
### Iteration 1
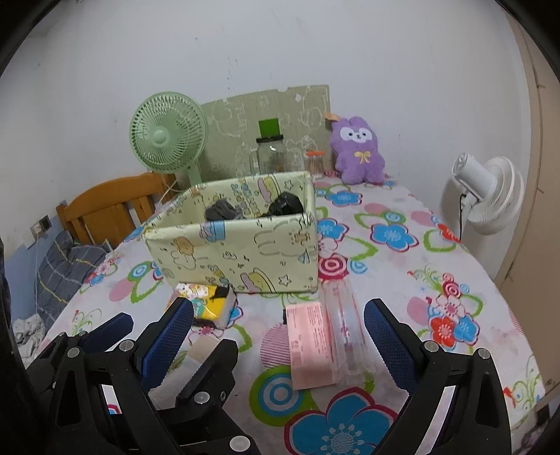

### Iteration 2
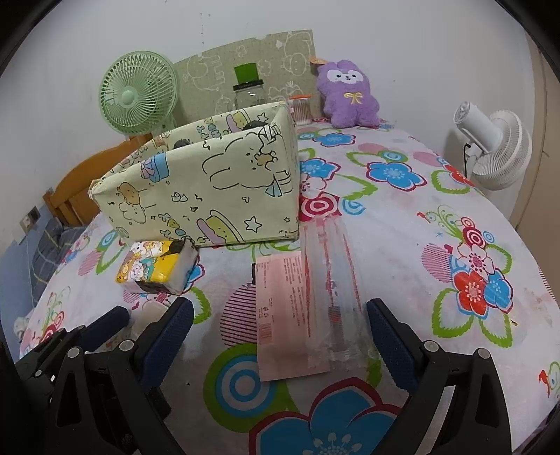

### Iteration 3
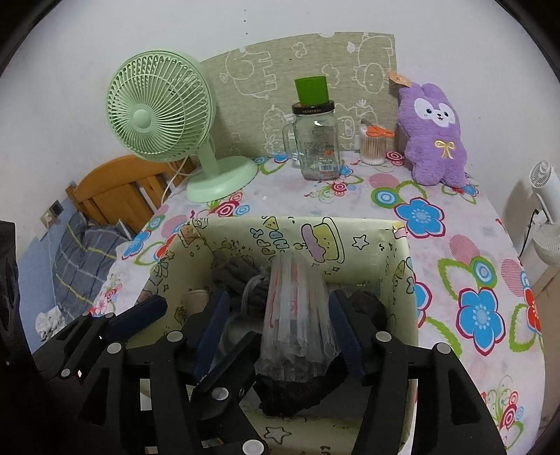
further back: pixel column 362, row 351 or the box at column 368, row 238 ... the box at column 368, row 238
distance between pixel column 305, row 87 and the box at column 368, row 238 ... 266 mm
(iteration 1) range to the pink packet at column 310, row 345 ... 174 mm
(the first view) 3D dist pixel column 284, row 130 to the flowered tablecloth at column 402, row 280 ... 555 mm
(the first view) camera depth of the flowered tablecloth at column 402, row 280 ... 226 mm
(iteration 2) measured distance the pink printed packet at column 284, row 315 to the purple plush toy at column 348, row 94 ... 482 mm
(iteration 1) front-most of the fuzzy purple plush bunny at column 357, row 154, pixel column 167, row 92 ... pixel column 167, row 92
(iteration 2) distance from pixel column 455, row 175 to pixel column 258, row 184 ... 282 mm
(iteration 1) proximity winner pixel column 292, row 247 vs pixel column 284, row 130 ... pixel column 292, row 247
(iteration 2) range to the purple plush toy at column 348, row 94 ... 389 mm
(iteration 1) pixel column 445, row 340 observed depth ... 145 mm
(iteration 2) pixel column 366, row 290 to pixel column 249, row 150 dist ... 120 mm
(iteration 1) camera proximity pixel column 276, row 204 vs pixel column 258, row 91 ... pixel column 276, row 204
